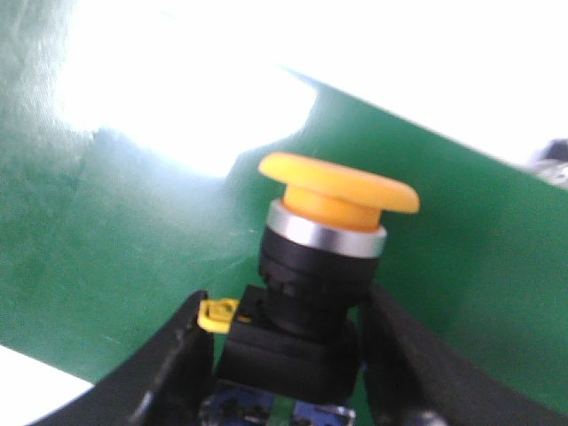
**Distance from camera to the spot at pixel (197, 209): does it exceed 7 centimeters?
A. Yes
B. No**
A

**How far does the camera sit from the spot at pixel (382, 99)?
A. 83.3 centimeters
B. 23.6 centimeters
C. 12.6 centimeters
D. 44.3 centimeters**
B

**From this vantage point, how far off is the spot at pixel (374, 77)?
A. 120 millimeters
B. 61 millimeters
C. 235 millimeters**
C

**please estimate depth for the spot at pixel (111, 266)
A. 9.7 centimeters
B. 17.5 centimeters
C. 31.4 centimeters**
B

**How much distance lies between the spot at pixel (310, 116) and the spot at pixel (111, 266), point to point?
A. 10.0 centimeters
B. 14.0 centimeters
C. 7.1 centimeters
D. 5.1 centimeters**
A

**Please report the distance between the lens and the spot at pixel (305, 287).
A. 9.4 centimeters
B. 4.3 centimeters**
A

